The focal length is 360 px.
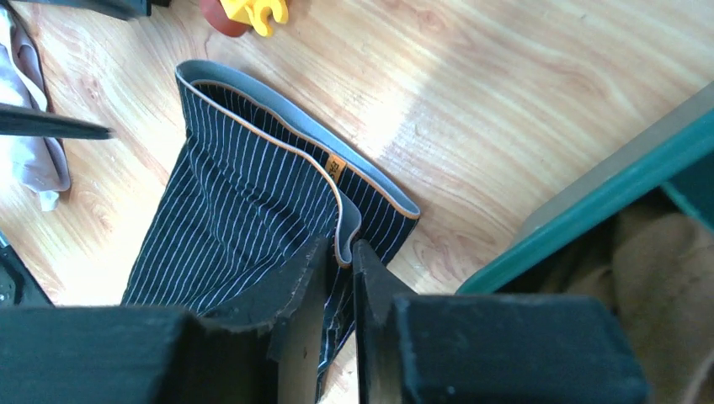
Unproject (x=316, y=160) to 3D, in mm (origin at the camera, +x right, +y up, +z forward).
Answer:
(-19, 20, 183)

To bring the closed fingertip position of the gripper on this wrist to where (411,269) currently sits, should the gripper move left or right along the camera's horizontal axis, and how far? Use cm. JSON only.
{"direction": "right", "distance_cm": 3.5}

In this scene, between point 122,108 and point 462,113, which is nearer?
point 462,113

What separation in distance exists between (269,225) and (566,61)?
6.17 inches

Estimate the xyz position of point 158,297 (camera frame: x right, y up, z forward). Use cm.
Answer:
(-14.3, -7.2, 26.3)

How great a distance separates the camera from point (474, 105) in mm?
149

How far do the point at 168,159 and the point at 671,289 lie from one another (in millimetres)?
268

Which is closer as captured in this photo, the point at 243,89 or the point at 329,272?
the point at 329,272

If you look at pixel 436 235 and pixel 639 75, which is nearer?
pixel 639 75

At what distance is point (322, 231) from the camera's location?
18.4 cm

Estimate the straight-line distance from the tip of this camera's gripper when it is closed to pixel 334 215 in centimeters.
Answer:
2.7

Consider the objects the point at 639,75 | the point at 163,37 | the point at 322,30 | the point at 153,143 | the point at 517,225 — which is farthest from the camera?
the point at 153,143

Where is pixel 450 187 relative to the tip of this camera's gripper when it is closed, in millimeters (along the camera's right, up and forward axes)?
(49, 24, 12)

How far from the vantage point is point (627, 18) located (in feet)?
0.396

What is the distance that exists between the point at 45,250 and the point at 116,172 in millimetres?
189

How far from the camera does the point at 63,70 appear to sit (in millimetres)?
294

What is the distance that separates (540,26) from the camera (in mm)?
133

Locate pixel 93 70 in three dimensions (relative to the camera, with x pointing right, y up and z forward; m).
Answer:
(-0.199, 0.100, 0.274)

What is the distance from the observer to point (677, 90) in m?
0.118

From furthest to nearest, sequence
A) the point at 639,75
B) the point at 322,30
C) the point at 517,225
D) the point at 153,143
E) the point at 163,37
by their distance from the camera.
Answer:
the point at 153,143, the point at 163,37, the point at 322,30, the point at 517,225, the point at 639,75

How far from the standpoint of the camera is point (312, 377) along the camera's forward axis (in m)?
0.102

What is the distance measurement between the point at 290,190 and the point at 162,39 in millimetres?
140

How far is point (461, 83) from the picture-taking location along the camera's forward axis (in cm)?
15.0

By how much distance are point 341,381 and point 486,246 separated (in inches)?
4.91

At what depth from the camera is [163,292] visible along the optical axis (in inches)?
10.23

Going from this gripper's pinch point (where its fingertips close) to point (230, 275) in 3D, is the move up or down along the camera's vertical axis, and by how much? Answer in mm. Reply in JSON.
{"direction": "down", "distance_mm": 31}

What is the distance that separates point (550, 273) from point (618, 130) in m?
0.073
